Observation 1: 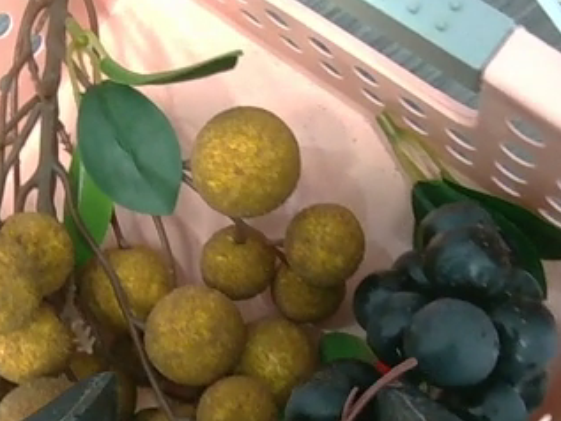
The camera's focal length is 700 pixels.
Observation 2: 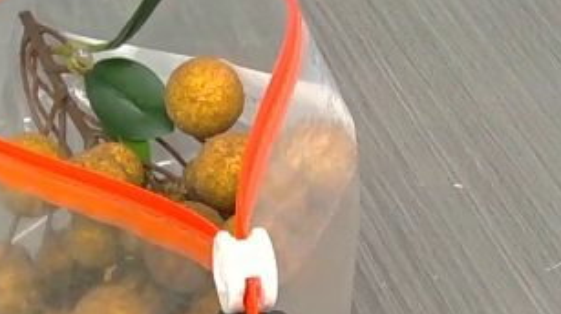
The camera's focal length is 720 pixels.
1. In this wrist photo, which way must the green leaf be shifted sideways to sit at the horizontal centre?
right
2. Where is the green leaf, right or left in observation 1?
left
